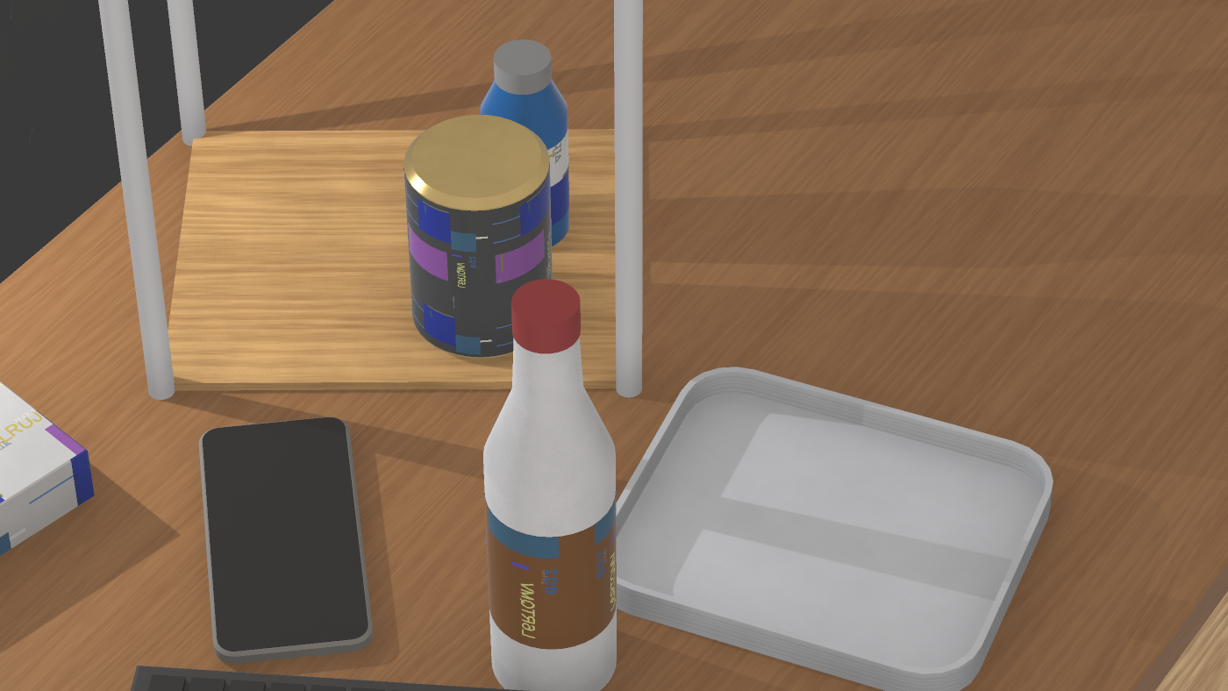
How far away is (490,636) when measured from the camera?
169.5 cm

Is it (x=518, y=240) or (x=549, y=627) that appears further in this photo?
(x=518, y=240)

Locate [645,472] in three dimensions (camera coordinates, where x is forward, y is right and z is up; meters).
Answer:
(1.782, 0.016, -0.063)

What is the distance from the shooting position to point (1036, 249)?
1.93m

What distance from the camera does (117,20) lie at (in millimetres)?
1675

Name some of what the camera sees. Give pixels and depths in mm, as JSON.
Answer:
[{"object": "phone", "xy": [283, 541], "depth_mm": 1756}, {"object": "can", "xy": [475, 230], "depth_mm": 1790}]

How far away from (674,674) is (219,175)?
0.44 meters

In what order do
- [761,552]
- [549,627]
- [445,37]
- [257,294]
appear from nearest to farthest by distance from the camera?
[549,627] < [761,552] < [257,294] < [445,37]

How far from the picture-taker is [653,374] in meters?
1.85

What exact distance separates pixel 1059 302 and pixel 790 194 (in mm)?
165

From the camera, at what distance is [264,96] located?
2.02 meters

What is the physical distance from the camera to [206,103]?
243.3 cm

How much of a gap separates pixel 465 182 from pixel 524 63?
0.309ft

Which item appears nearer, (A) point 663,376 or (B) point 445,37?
(A) point 663,376

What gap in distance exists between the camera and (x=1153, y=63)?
80.45 inches

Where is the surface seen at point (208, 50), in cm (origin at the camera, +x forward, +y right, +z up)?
(241.0, -27.4, 20.0)

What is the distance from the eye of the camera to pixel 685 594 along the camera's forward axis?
1.74 m

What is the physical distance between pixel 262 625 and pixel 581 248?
0.32m
